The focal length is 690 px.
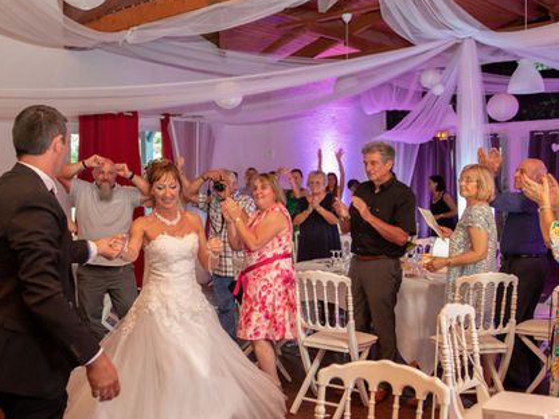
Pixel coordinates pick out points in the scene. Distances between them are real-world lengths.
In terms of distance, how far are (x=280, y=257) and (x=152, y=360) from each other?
3.92ft

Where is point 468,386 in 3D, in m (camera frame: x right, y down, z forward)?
(0.84, 0.79, 3.11)

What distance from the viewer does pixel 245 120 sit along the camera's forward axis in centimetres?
712

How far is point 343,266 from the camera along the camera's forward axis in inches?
224

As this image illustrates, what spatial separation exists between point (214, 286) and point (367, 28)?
5396 mm

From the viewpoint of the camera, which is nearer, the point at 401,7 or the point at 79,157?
the point at 401,7

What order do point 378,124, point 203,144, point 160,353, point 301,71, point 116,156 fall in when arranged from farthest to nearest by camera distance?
point 378,124, point 203,144, point 116,156, point 301,71, point 160,353

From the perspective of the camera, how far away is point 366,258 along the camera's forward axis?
177 inches

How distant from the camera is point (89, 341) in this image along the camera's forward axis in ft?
7.01

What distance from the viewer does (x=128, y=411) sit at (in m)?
3.22

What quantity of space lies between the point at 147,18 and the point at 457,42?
288 centimetres

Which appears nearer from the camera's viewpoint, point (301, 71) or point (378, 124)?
point (301, 71)

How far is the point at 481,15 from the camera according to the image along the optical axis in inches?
397

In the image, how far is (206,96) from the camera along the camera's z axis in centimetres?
525

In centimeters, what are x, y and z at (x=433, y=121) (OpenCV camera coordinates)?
(169, -97, 772)

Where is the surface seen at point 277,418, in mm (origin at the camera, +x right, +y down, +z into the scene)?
(-12, 1150, 3750)

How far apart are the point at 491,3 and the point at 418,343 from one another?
637cm

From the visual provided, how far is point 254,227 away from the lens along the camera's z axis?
4.26 meters

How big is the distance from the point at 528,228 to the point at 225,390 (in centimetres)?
258

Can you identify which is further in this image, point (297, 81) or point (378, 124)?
point (378, 124)

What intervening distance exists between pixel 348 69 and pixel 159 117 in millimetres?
4731

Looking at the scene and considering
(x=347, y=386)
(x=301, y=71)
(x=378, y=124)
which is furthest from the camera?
(x=378, y=124)

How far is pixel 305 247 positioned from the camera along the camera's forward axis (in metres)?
7.34
